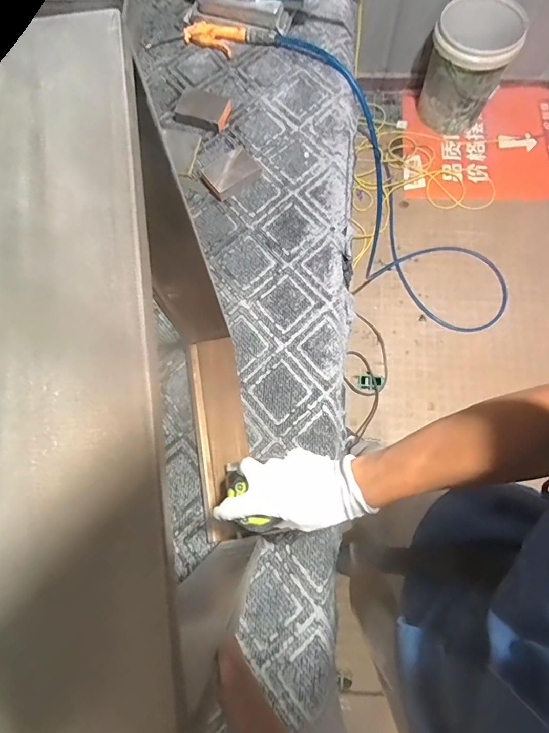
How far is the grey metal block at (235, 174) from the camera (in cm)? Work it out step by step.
Opposite edges: (206, 188), (253, 158)
Real size ≈ 11.0 cm
Size in the image = √((253 - 206)² + (188 - 158)²) = 56 px
Focal length ≈ 390 px
Distance = focal length × real size / size in the image = 390 × 11.0 / 56 = 76.6 cm
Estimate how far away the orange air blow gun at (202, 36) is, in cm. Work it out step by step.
Opposite edges: (146, 47), (275, 32)
Real size ≈ 29.3 cm
Size in the image = √((275 - 146)² + (47 - 32)²) = 130 px
Distance = focal length × real size / size in the image = 390 × 29.3 / 130 = 87.9 cm
